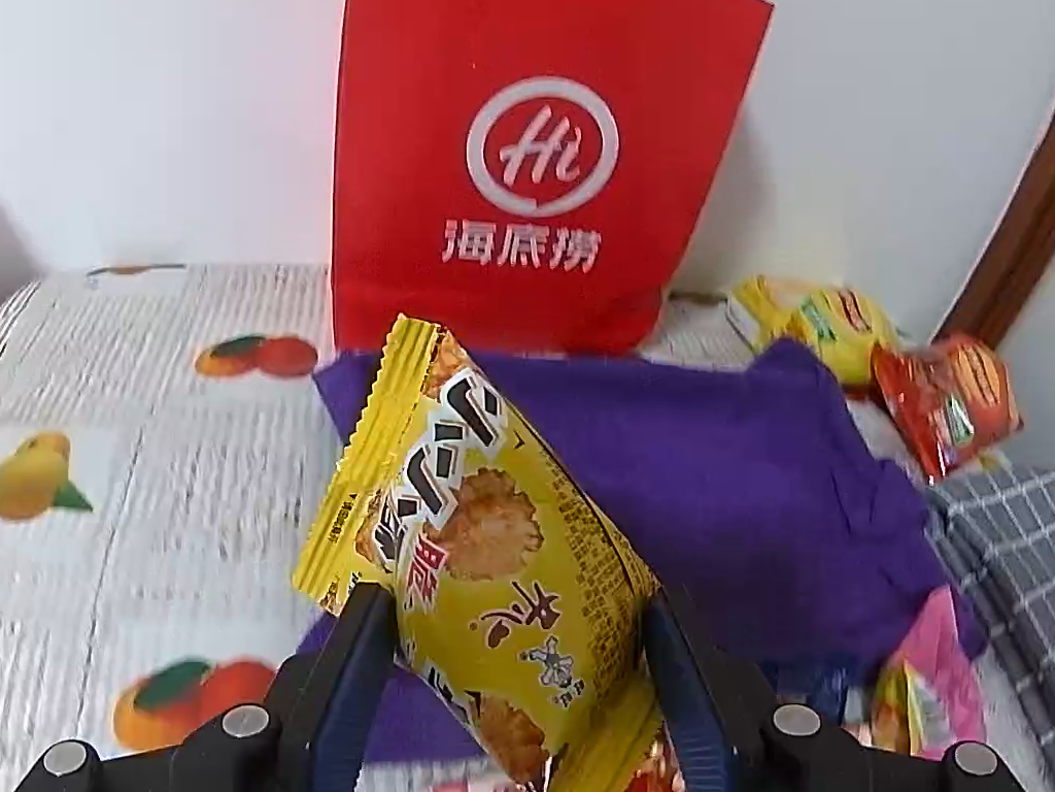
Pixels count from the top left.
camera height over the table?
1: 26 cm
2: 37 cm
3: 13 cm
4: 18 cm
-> 1: 26 cm
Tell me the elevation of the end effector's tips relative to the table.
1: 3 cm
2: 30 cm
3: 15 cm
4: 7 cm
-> 3: 15 cm
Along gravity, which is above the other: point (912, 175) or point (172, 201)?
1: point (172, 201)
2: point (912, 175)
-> 2: point (912, 175)
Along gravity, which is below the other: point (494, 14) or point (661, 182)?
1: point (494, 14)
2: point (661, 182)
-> 2: point (661, 182)
